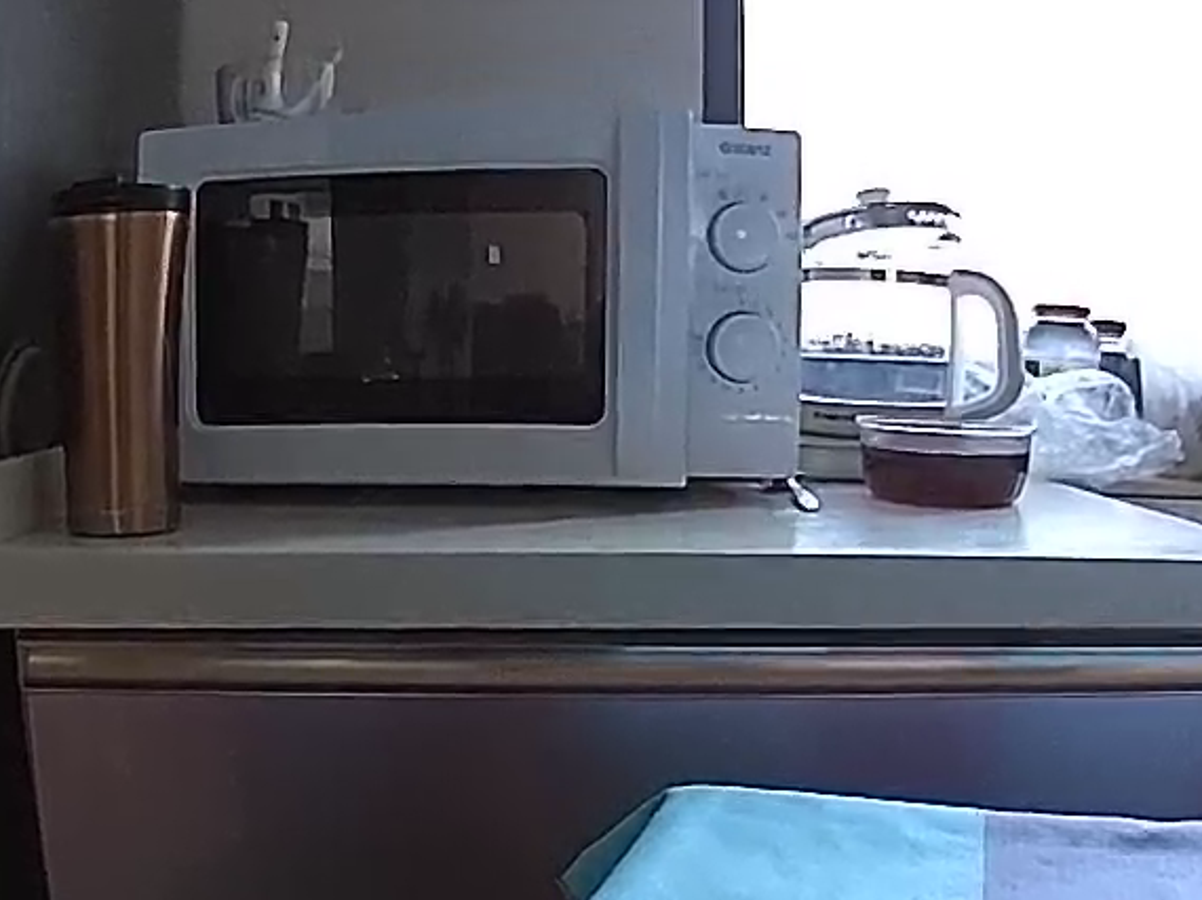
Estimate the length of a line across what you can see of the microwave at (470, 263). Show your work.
Physical span ≈ 24.7 cm
Edge pixels: (470, 106), (470, 483)
Span in the image = 483 − 106 = 377 px
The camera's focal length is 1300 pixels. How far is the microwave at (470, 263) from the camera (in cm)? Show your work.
Depth = focal length × physical span ÷ span in the image = 1300 × 24.7 ÷ 377 = 85.2 cm
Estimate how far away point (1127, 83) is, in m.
1.297
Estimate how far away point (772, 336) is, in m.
0.852
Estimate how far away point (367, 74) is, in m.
1.131
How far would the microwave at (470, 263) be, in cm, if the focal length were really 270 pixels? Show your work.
Depth = focal length × physical span ÷ span in the image = 270 × 24.7 ÷ 377 = 17.7 cm
